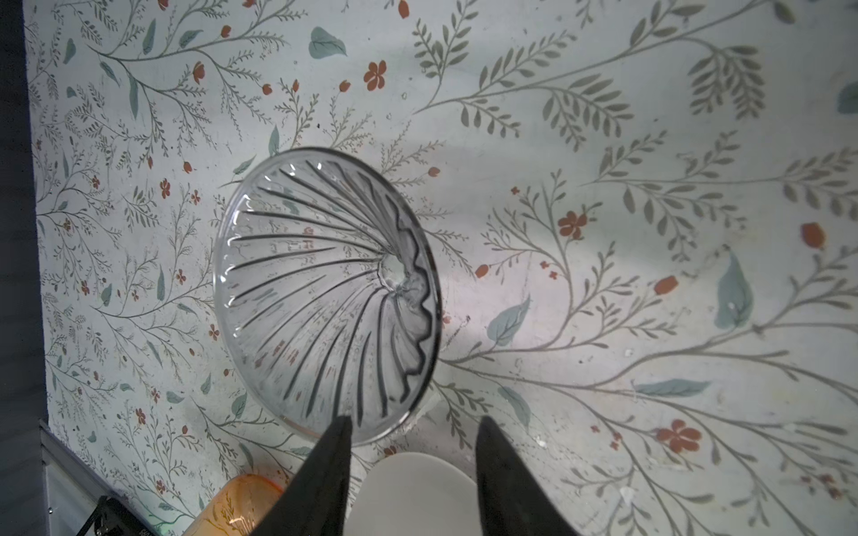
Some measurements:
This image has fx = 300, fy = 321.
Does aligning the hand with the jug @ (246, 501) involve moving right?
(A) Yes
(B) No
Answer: B
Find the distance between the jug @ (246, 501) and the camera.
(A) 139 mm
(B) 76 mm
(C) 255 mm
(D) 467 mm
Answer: C
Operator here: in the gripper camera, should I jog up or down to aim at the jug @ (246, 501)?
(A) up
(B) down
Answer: B
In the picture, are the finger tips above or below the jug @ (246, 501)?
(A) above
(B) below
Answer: A
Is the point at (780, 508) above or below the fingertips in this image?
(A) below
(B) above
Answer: A
